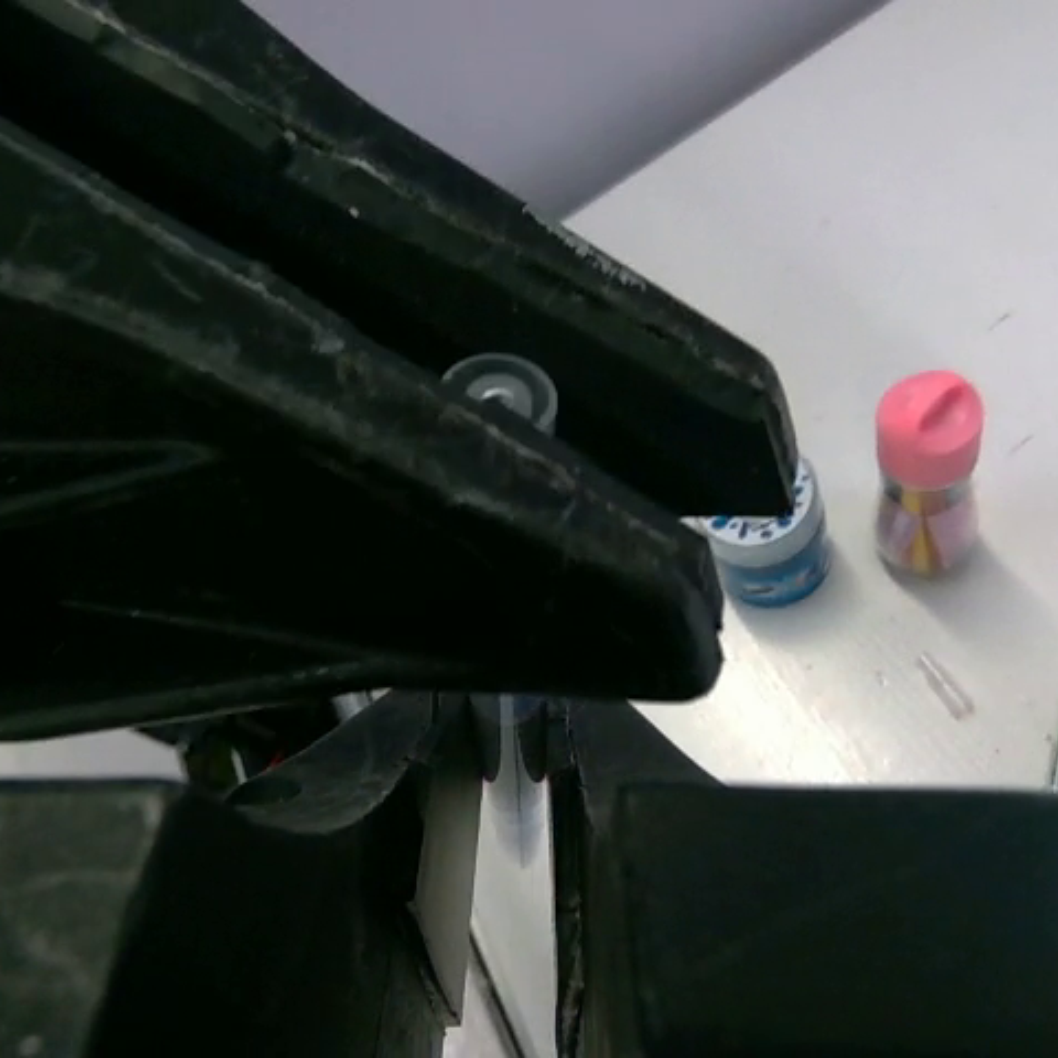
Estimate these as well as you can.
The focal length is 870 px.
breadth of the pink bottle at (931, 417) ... 3.5 cm
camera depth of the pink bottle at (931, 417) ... 34.9 cm
